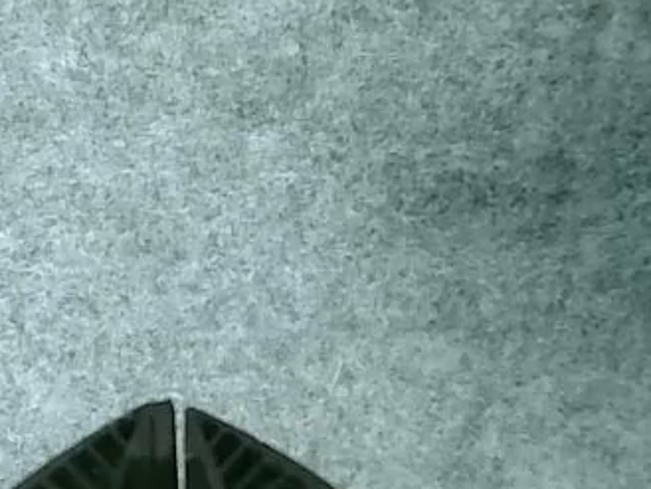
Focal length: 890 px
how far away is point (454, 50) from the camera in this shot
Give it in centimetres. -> 18.4 centimetres.
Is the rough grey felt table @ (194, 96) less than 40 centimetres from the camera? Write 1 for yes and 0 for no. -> 1
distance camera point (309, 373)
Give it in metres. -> Around 0.193 metres.
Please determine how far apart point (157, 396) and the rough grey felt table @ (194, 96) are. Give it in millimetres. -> Looks like 68 millimetres.
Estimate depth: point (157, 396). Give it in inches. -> Somewhere near 7.8 inches.
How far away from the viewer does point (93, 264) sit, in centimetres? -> 19.8 centimetres.
